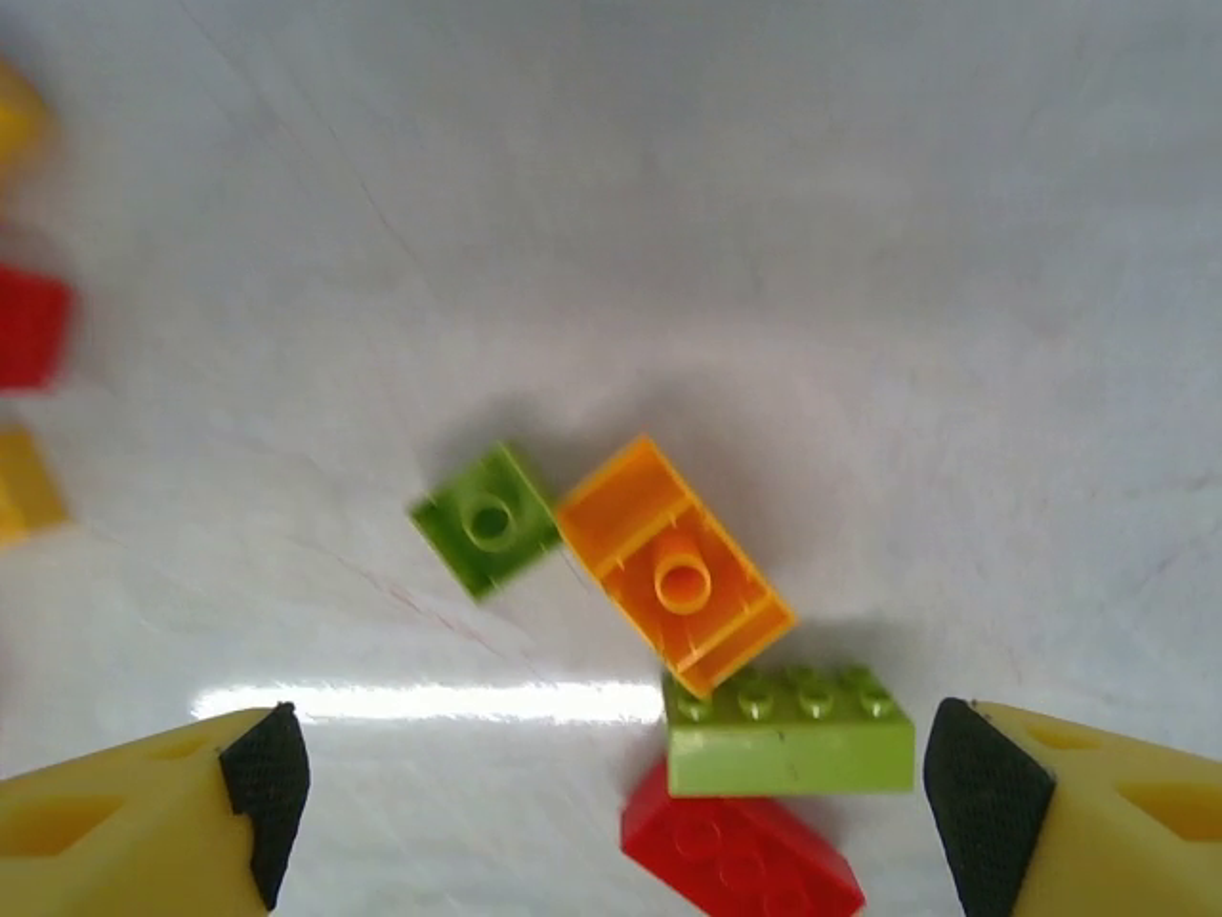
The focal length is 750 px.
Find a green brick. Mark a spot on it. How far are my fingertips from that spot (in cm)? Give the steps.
Where the fingertips would meet: at (614, 744), depth: about 9.3 cm
Green brick: at (795, 730), depth: about 19.2 cm
Forward = object depth - fingertip depth = 19.2 - 9.3 = 9.9 cm
Right of the fingertips: about 4.8 cm
Down from the fingertips: about 3.4 cm
Total distance = sqrt(forward^2 + right^2 + down^2) = sqrt(9.9^2 + 4.8^2 + 3.4^2) = 11.5 cm
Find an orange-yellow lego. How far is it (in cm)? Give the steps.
Location: (642, 533)
Edges: (595, 475), (745, 660)
Span in pixels = sqrt((745 - 595)^2 + (660 - 475)^2) = 238 px
Physical span: about 6.0 cm
Depth = focal length * physical span / span in pixels = 750 * 6.0 / 238 = 18.9 cm
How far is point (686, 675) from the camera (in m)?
0.18
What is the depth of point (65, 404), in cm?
21.6
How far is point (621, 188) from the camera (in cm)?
20.6
